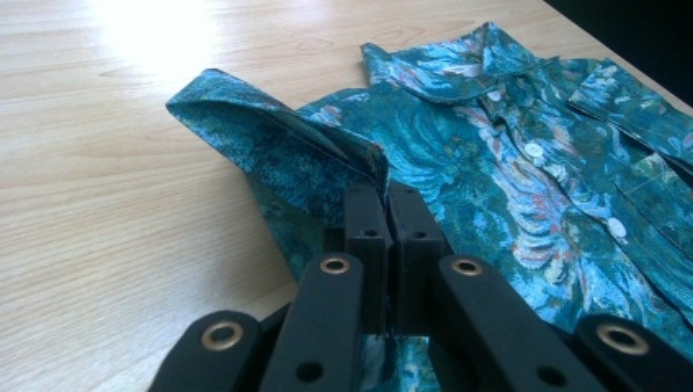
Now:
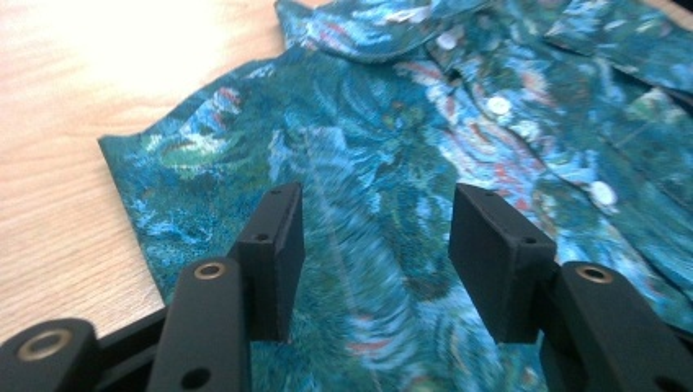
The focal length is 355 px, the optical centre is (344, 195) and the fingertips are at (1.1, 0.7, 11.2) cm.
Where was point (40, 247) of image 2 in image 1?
[185, 208]
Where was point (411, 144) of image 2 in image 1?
[467, 171]
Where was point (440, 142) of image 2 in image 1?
[492, 172]
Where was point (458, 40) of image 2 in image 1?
[502, 94]
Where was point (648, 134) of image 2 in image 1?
[649, 188]
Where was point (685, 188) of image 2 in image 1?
[679, 234]
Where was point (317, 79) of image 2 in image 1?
[398, 109]
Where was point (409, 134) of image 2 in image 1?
[466, 163]
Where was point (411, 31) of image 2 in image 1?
[469, 83]
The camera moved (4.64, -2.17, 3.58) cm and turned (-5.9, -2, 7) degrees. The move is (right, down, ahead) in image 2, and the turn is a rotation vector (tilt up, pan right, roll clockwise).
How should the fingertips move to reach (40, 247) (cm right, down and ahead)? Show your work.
In image 1: (185, 208)
Lens distortion: small
Corrected for the turn = (185, 208) rotated by (5.9, 2, -7) degrees = (200, 190)
Shift in x = 200 - 40 = 160 px
Pixels from centre = 200 - 344 = -144 px
Depth = (focal length * move right - pixels from centre * move ahead) / shift = (355 * 4.64 - (-144) * 3.58) / 160 = (1647.2 - (-515.52)) / 160 = 2162.72 / 160 = 13.5 cm
Right of the camera ~ -11.7 cm
Down from the camera ~ 2.0 cm
Offset = (right, down, depth) - fingertips = (-11.7, 2.0, 13.5) - (1.1, 0.7, 11.2) = (-12.8, 1.3, 2.3) cm
If I closed now, would that point be between the fingertips? no
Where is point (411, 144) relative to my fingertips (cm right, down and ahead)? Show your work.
In image 1: (467, 171)
Lens distortion: small
Corrected for the turn = (467, 171) rotated by (5.9, 2, -7) degrees = (477, 117)
Shift in x = 477 - 411 = 66 px
Pixels from centre = 477 - 344 = 133 px
Depth = (focal length * move right - pixels from centre * move ahead) / shift = (355 * 4.64 - 133 * 3.58) / 66 = (1647.2 - 476.14) / 66 = 1171.06 / 66 = 17.7 cm
Right of the camera = (x - centre x) * depth / focal length = (411 - 344) * 17.7 / 355 = 3.3 cm
Down from the camera = (y - centre y) * depth / focal length = (144 - 195) * 17.7 / 355 = -2.5 cm
Offset = (right, down, depth) - fingertips = (3.3, -2.5, 17.7) - (1.1, 0.7, 11.2) = (2.2, -3.2, 6.5) cm
If I closed now, would that point be between the fingertips? no
